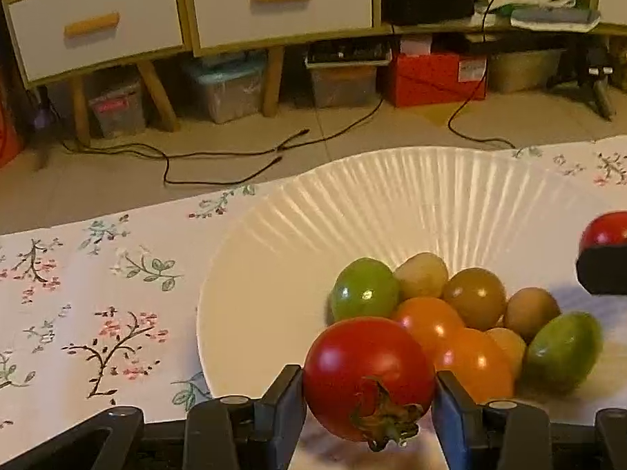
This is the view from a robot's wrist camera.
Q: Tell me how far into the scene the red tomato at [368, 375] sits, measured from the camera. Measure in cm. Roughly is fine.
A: The camera is separated from the red tomato at [368, 375] by 13 cm.
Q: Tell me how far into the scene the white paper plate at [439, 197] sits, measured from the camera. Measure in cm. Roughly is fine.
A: The camera is separated from the white paper plate at [439, 197] by 27 cm.
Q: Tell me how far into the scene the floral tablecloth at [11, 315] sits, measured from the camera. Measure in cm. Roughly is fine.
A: The camera is separated from the floral tablecloth at [11, 315] by 24 cm.
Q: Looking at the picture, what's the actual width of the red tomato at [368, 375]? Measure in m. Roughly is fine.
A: The true width of the red tomato at [368, 375] is 0.04 m.
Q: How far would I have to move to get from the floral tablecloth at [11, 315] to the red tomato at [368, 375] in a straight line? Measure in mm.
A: Between the floral tablecloth at [11, 315] and the red tomato at [368, 375], the distance is 233 mm.
